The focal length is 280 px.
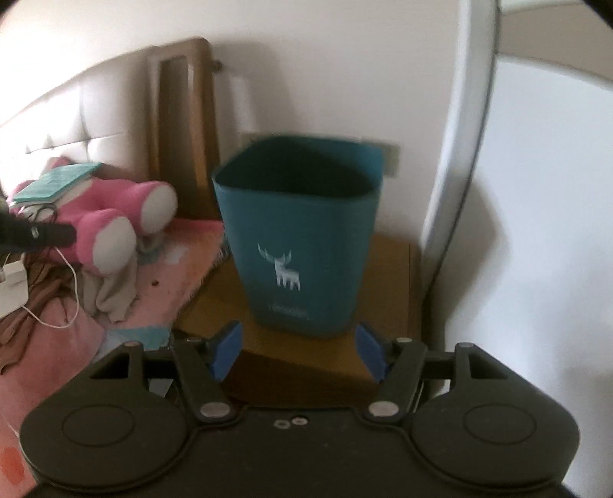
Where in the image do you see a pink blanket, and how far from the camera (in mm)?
(180,276), 599 mm

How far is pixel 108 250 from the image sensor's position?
1.415 ft

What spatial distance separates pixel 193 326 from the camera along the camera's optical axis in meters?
0.528

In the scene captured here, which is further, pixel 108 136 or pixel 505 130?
pixel 108 136

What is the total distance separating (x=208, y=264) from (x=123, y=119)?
0.430m

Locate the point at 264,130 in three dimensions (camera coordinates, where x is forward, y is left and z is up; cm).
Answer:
(62.2, 8.0, 30.6)

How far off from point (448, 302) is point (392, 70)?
48.5cm

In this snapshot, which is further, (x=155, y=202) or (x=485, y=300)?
(x=155, y=202)

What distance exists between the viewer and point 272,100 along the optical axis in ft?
1.850

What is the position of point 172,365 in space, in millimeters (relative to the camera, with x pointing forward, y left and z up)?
(82, 41, -34)

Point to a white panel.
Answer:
(544, 230)

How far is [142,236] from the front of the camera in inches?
23.11

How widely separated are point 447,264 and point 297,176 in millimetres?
384

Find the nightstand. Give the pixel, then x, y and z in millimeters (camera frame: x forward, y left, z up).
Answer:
(391, 268), at (635, -215, -18)

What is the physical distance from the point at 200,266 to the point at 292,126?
0.380m

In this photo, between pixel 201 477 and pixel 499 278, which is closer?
pixel 201 477

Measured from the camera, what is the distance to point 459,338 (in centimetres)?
43.1

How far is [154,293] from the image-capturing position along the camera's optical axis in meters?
0.554

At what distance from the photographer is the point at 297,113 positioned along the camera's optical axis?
1.875 feet

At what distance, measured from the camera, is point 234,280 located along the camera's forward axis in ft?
2.014
